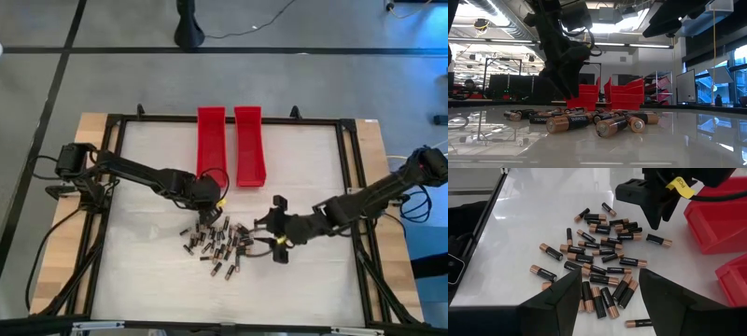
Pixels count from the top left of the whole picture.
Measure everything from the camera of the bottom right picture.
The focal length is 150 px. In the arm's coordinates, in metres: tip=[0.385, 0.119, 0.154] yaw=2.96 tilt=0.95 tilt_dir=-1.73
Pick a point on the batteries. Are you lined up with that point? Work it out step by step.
Batteries: at (597, 269)
Going straight down, the gripper lands at: (607, 317)
Error right in the picture ≈ -0.014 m
Error up in the picture ≈ 0.077 m
Picture right, in the arm's axes = (cos(yaw), sin(yaw)) = (cos(2.96), sin(2.96)) = (-0.984, 0.181)
Picture up, in the arm's axes = (-sin(yaw), cos(yaw)) = (-0.181, -0.984)
Move = error right × picture right + error up × picture up = -0.014 × (-0.984, 0.181) + 0.077 × (-0.181, -0.984) = (0.000, -0.078) m
Goal = tip + move = (0.385, 0.119) + (0.000, -0.078) = (0.385, 0.041) m
Distance to move = √(0.000² + (-0.078)²) = 0.078 m
Lined up (within 0.02 m)? 0.078 ≥ 0.02, so no
